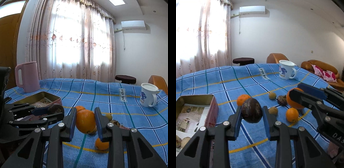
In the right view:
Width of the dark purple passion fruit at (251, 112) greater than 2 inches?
No
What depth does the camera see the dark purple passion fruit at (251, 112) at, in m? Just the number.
0.101
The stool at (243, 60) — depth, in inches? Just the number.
76.8
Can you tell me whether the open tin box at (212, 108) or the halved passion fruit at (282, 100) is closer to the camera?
open tin box
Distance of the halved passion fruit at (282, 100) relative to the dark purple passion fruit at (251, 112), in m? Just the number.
0.166
